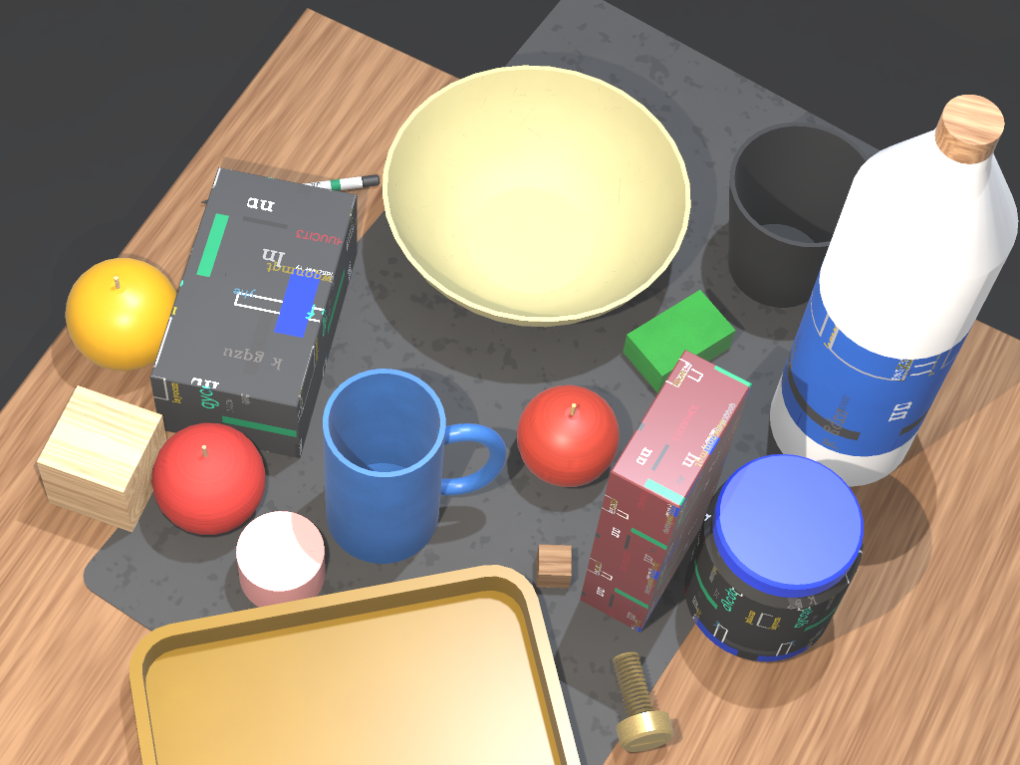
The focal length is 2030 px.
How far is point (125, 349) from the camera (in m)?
1.193
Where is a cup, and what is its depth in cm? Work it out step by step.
Pixel: (789, 203)
Endpoints: (744, 293), (814, 125)
Apparent size = √((814 - 744)² + (293 - 125)²) = 182 px
Actual size ≈ 11.4 cm
Depth = focal length × actual size / apparent size = 2030 × 11.4 / 182 = 127.2 cm
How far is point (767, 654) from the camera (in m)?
1.154
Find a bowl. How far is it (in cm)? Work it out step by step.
Pixel: (536, 194)
Endpoints: (382, 196), (689, 196)
Apparent size = 689 - 382 = 307 px
Actual size ≈ 18.9 cm
Depth = focal length × actual size / apparent size = 2030 × 18.9 / 307 = 125.0 cm
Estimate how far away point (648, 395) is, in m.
1.250
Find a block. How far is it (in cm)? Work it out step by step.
Pixel: (103, 458)
Endpoints: (81, 513), (121, 401)
Apparent size = √((121 - 81)² + (513 - 401)²) = 119 px
Actual size ≈ 7.1 cm
Depth = focal length × actual size / apparent size = 2030 × 7.1 / 119 = 121.1 cm
